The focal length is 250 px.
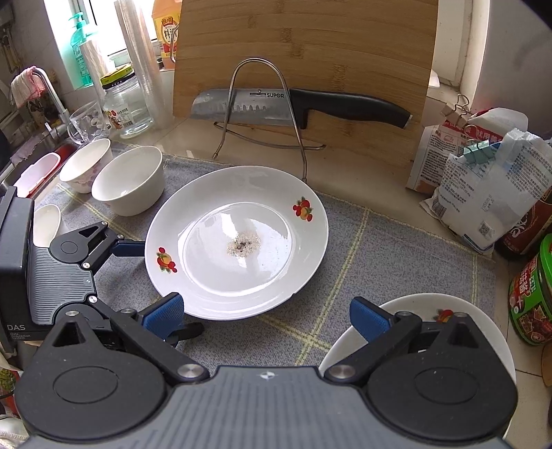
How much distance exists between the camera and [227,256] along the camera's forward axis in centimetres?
25.0

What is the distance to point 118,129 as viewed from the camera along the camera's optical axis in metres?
0.450

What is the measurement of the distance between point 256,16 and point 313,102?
0.142 meters

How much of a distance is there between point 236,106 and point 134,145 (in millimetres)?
253

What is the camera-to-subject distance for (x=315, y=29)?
0.685 feet

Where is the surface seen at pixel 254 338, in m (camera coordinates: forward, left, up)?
(0.204, 0.011, -0.086)

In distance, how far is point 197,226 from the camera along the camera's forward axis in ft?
0.910

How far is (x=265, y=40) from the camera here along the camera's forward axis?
0.786ft

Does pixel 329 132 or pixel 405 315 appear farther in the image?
pixel 329 132

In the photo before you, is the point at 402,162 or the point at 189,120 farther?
the point at 189,120

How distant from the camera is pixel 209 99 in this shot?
30.7 centimetres

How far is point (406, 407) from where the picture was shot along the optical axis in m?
0.037

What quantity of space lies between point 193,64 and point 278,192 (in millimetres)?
234

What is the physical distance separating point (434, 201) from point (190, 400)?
1.007 ft

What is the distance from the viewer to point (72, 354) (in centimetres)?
5.1

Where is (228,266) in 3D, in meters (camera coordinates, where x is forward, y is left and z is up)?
(0.243, 0.036, -0.029)

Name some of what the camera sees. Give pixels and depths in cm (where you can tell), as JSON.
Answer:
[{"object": "green-lidded jar", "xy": [533, 289]}, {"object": "wire rack", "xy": [259, 113]}, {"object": "bamboo cutting board", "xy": [304, 51], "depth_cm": 22.9}, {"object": "glass jar", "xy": [126, 103]}, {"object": "glass cup", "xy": [84, 120]}, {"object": "knife", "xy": [311, 103], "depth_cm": 24.0}]

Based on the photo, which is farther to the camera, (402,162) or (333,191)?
(333,191)
